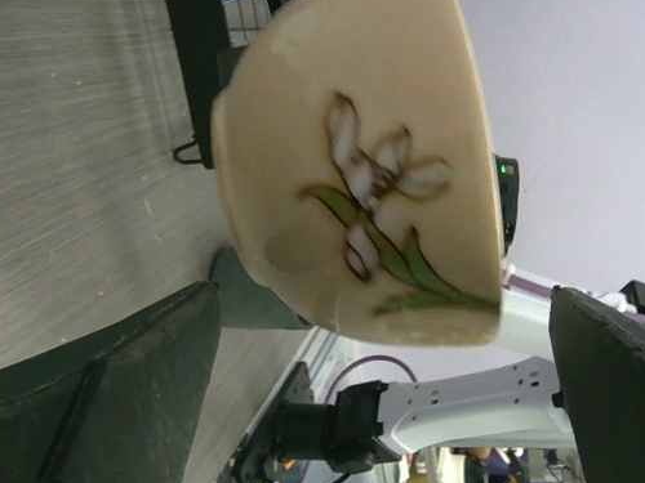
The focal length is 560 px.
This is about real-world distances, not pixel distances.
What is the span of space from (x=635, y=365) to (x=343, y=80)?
3.18 inches

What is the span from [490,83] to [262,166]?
2.234ft

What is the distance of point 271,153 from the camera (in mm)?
130

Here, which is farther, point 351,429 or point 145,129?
point 351,429

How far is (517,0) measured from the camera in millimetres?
686

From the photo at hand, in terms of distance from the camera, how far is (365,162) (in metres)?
0.12

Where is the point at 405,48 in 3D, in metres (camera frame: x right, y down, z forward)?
(0.018, -0.041, 0.117)

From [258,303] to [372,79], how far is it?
43.3cm

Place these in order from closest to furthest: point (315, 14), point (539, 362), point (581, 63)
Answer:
point (315, 14)
point (539, 362)
point (581, 63)

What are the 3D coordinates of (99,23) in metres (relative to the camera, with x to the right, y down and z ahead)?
(-0.163, -0.162, 0.429)

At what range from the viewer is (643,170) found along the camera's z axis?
0.71m

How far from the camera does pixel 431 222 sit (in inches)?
4.65

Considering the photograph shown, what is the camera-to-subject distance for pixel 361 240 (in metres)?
0.12

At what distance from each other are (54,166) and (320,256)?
0.31 metres

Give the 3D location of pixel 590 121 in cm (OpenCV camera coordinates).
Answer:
(36.3, -16.3, 71.2)

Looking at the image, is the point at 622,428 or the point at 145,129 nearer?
the point at 622,428

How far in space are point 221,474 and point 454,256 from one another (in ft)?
1.66

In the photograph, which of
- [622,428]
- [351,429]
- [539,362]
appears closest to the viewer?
[622,428]

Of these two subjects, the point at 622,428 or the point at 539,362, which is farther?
the point at 539,362

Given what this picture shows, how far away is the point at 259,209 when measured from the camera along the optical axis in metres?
0.13

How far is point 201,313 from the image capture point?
138 mm

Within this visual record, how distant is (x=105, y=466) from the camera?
9.5cm
